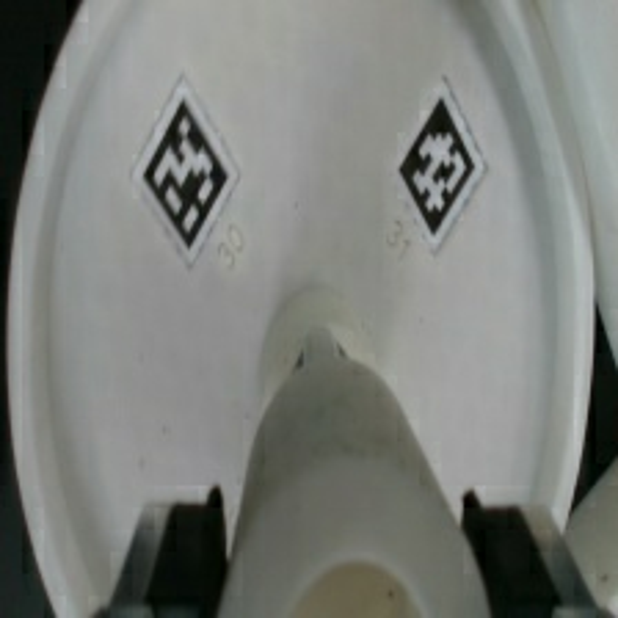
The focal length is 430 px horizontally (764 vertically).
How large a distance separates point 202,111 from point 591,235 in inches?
5.53

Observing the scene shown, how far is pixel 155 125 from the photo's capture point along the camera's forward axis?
14.5 cm

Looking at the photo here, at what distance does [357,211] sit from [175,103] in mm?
65

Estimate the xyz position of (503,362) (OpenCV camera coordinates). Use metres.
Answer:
(0.075, 0.013, 0.172)

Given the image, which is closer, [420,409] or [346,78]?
[346,78]

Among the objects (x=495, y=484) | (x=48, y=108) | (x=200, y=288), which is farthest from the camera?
(x=495, y=484)

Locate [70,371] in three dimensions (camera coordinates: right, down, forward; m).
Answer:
(-0.085, 0.013, 0.153)

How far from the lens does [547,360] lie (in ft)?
0.56

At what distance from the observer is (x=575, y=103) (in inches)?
5.64

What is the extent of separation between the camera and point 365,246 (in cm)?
15.9

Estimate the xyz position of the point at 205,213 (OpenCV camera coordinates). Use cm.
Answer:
(-3.7, -1.8, 15.1)

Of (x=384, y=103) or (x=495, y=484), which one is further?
(x=495, y=484)

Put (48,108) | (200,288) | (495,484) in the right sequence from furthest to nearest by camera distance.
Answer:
(495,484), (200,288), (48,108)

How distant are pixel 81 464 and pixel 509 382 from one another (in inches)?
6.40

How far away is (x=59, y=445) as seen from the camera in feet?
0.51

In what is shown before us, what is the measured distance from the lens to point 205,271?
15.4 centimetres

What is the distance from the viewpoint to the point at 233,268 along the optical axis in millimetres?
155

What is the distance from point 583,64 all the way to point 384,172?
63 millimetres

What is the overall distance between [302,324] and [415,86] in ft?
0.20

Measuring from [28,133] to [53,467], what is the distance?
65 millimetres

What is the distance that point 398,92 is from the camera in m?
0.15

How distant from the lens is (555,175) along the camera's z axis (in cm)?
15.6

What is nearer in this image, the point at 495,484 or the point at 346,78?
the point at 346,78
